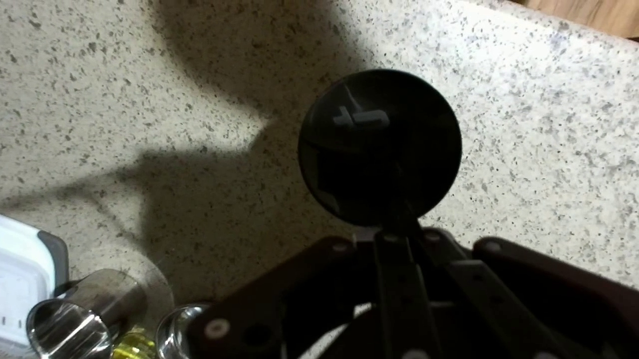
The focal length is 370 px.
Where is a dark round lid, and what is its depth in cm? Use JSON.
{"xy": [380, 145], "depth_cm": 16.9}
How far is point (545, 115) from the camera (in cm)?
36.0
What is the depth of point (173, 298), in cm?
47.3
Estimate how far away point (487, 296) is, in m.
0.090
